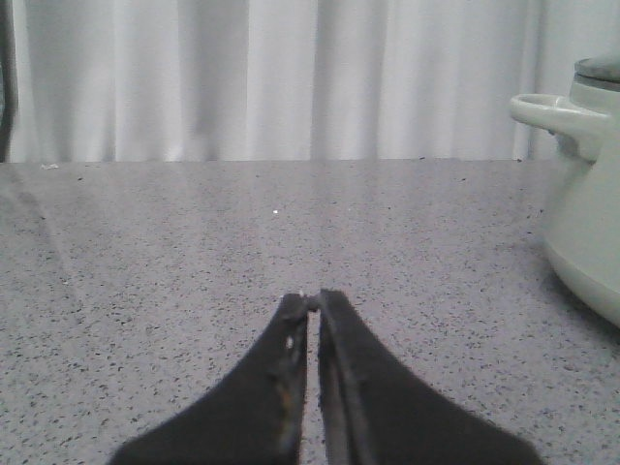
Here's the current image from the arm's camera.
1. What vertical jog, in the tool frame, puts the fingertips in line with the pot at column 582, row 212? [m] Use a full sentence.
The up/down move of the end effector in its own frame that lines it up with the pot at column 582, row 212 is 0.020 m down.
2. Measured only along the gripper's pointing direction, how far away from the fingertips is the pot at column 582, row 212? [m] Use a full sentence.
The forward distance from the fingertips along the gripper's pointing direction to the pot is 0.148 m.
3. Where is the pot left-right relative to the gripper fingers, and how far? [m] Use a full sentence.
Compared with the fingertips, the pot sits off to the side by 0.151 m right.
